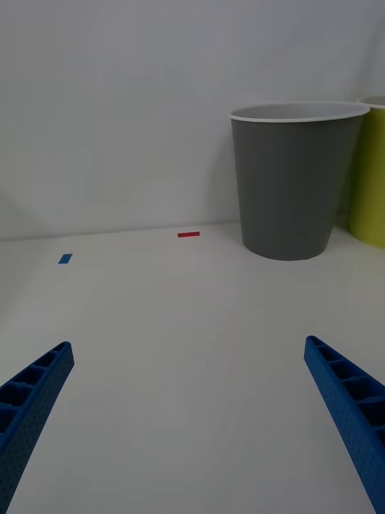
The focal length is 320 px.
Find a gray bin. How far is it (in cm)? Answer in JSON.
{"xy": [293, 185], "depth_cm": 44.8}
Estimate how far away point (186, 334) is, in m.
0.40
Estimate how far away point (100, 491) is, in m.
0.25
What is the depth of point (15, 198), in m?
0.63
